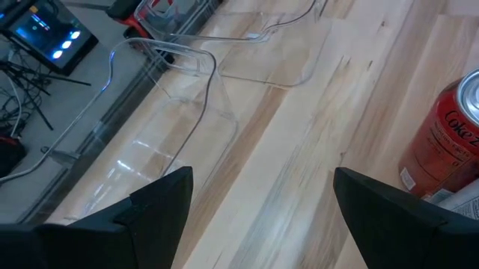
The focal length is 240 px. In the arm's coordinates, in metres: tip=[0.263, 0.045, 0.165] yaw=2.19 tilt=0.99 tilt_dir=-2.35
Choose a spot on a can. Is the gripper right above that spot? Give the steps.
Can: at (439, 159)
Spot straight below the gripper: (296, 248)
Offset right in the image ≈ 0.109 m
Offset up in the image ≈ 0.034 m
Image right, in the arm's axes = (cos(yaw), sin(yaw)) = (cos(2.19), sin(2.19)) = (-0.580, 0.814)
Image up, in the arm's axes = (-sin(yaw), cos(yaw)) = (-0.814, -0.580)
Move = offset right * image right + offset up * image up = 0.109 * (-0.580, 0.814) + 0.034 * (-0.814, -0.580) = (-0.091, 0.069) m
Target = tip + move = (0.263, 0.045) + (-0.091, 0.069) = (0.172, 0.114) m
Length of the move = sqrt((-0.091)^2 + 0.069^2) = 0.114 m
Lined up (within 0.02 m)? 0.114 >= 0.02, so no
